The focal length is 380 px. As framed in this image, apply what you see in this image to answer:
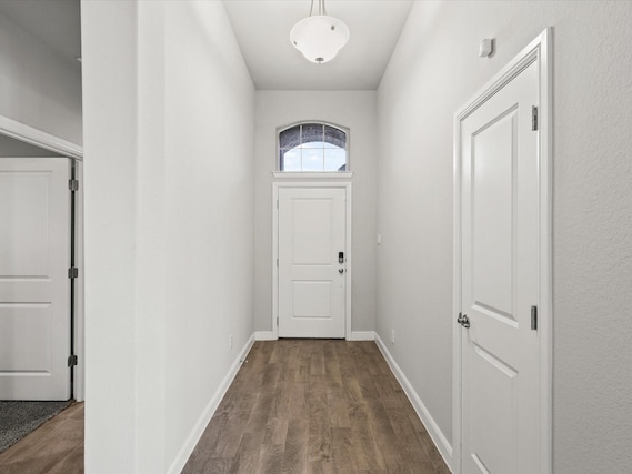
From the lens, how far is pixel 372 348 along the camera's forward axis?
4410mm

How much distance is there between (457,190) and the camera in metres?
2.05

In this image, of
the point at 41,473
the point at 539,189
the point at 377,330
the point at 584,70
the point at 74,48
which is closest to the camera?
the point at 584,70

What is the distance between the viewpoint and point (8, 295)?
295 cm

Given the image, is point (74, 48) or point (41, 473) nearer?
point (41, 473)

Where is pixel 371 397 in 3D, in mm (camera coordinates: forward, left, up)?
(2998, -442, -1281)

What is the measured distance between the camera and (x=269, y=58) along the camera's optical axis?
387 cm

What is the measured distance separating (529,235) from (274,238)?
3580 mm

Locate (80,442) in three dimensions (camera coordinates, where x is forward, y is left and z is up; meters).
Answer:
(2.39, 1.50, -1.31)

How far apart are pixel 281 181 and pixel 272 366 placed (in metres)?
2.21

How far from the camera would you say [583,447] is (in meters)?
1.09

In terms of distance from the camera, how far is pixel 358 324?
15.6ft

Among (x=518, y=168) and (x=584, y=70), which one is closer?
(x=584, y=70)

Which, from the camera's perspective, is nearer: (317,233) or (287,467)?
(287,467)

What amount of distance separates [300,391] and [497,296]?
2025 millimetres

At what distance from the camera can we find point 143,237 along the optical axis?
157 cm

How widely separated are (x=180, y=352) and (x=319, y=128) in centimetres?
352

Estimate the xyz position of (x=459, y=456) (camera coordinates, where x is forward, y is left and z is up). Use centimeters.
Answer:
(198, -75, -116)

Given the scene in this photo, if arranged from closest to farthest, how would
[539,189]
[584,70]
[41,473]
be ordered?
[584,70], [539,189], [41,473]

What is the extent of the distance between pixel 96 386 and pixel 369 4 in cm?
315

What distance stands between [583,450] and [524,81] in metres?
1.22

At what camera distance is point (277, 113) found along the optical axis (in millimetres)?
4724

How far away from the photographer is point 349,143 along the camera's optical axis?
4.76 meters
